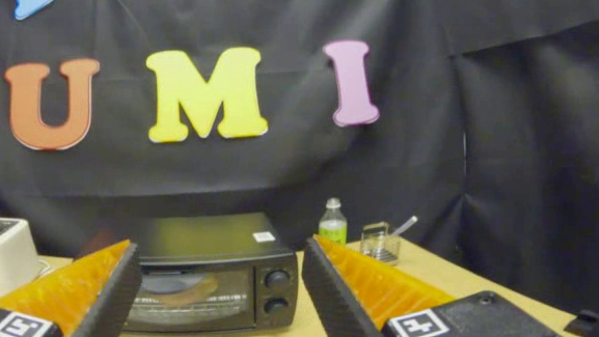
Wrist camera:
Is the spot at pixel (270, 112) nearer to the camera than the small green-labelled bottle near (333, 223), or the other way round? small green-labelled bottle near (333, 223)
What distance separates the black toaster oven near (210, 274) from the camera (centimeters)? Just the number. 45.4
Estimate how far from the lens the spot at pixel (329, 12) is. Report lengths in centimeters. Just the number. 101.4
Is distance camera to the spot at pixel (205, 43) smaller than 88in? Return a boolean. true
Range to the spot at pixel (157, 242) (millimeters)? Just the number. 531
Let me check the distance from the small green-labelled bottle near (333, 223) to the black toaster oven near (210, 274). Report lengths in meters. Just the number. 0.322
